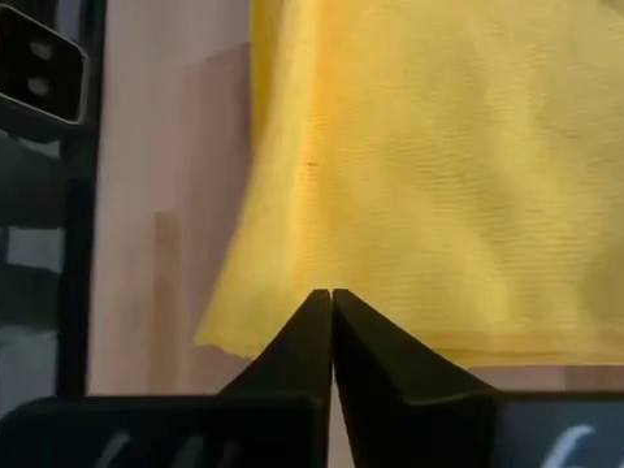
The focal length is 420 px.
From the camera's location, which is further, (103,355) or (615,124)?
(103,355)

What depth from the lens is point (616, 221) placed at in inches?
4.46

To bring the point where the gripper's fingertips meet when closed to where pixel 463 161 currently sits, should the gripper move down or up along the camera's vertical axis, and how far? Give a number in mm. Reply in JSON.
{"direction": "up", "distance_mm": 41}

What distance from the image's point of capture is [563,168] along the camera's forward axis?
0.389 feet

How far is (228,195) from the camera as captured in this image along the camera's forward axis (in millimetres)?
168

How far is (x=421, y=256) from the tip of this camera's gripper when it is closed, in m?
0.037

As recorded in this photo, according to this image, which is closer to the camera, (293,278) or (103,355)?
(293,278)

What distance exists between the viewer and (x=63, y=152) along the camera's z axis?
0.196 meters

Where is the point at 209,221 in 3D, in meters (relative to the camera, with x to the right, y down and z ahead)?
(-0.041, -0.005, 0.169)

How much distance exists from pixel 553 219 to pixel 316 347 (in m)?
0.083

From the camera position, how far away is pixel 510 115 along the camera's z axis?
126 millimetres

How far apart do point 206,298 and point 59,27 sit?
163 millimetres

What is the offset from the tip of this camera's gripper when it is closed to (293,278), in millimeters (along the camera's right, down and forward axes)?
(-12, -4, 35)

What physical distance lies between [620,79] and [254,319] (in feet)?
0.415

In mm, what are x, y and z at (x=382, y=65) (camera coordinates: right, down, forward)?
(24, -58, 147)

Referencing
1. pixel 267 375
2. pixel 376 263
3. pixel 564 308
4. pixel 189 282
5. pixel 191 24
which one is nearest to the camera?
pixel 267 375

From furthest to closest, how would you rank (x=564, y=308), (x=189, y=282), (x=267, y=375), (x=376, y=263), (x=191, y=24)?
(x=191, y=24) > (x=189, y=282) > (x=376, y=263) > (x=564, y=308) > (x=267, y=375)

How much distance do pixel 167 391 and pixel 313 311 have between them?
0.344 feet

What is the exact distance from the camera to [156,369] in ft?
0.549

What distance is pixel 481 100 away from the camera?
0.130m

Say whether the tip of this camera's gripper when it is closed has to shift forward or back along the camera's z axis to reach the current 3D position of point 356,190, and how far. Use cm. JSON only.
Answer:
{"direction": "forward", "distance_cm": 3.3}

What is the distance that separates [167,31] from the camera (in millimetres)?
198

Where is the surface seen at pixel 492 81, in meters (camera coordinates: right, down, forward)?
(0.054, -0.046, 0.130)

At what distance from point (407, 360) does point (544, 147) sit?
0.280 ft

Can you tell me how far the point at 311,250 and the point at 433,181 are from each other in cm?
4.5

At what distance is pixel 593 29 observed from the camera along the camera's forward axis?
0.405 feet

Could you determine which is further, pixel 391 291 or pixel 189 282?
pixel 189 282
